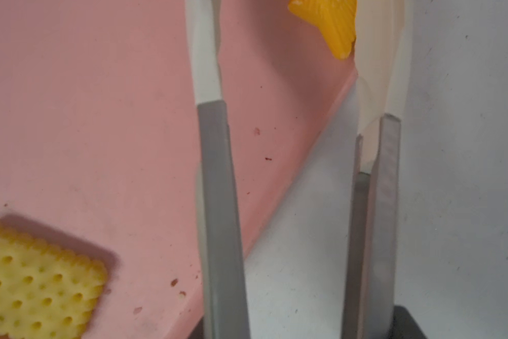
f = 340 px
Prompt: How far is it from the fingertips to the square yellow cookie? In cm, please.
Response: 10.1 cm.

